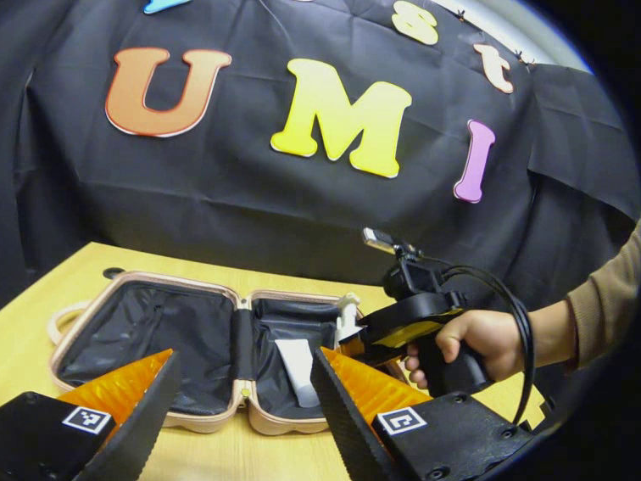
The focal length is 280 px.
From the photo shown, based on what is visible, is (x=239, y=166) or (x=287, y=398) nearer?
(x=287, y=398)

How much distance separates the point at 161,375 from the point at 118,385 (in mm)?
22

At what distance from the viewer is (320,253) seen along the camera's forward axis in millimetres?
671

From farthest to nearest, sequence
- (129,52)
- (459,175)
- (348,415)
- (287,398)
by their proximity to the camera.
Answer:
(459,175)
(129,52)
(287,398)
(348,415)

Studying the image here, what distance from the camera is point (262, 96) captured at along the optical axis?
1.677 feet

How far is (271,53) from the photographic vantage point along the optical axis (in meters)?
0.485

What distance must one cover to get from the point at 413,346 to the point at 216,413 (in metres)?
0.203

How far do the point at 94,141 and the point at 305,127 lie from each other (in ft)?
1.627

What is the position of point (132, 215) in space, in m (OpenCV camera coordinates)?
(-0.423, -0.066, 0.503)

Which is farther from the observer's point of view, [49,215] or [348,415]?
[49,215]

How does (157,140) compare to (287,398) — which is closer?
(287,398)

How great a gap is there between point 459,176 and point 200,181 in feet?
2.297

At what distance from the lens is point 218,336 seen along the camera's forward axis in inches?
12.35

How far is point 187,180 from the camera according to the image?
521 millimetres

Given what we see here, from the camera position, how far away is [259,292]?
0.436 meters

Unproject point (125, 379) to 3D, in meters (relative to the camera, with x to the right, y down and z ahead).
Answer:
(-0.079, 0.070, 0.078)

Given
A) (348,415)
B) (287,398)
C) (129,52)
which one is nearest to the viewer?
(348,415)

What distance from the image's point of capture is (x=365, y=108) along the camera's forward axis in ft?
1.891

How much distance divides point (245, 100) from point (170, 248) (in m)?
0.433

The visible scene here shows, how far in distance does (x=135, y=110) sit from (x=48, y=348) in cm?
56.7

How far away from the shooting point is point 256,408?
209 millimetres

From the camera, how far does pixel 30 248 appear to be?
0.388 metres

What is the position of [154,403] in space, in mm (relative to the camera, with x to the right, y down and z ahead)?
(-61, 77, 75)
